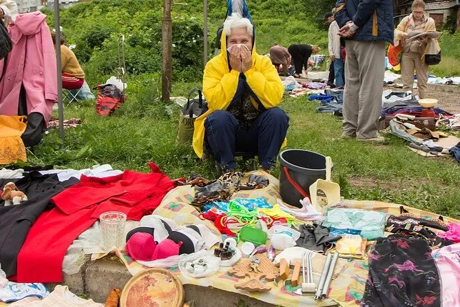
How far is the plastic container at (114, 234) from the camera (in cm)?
304.9
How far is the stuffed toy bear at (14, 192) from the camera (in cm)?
371.9
